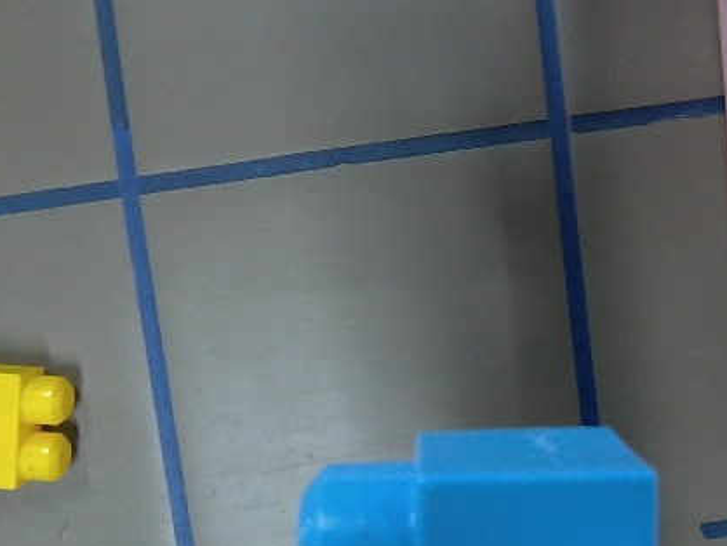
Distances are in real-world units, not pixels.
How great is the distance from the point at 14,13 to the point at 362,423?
0.975 ft

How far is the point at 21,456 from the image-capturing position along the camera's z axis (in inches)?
17.34

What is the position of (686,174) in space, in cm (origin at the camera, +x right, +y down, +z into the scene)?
(17.9, -5.5, 44.1)

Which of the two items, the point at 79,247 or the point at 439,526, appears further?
the point at 79,247

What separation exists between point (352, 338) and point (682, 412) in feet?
0.631

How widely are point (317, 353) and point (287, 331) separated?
2.1 cm

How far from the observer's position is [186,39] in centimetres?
45.8

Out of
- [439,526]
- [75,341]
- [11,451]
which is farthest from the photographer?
[75,341]

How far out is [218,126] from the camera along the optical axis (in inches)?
18.04

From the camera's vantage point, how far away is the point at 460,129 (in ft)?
1.473

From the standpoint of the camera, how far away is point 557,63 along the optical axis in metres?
0.444

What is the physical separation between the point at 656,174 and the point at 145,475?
335 mm

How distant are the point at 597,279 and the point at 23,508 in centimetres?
35.4

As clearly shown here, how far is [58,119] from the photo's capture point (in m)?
0.464

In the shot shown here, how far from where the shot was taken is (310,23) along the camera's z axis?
453 mm

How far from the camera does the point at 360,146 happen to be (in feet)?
1.486

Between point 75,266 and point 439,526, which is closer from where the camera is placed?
point 439,526

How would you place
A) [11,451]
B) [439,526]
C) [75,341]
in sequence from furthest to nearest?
[75,341] → [11,451] → [439,526]

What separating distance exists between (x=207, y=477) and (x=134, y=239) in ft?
0.464

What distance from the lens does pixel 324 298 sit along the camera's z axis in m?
0.456

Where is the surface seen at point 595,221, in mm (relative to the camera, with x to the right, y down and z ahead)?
(129, -29, 445)

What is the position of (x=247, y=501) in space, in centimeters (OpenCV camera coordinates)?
(-6.7, 13.2, 46.2)
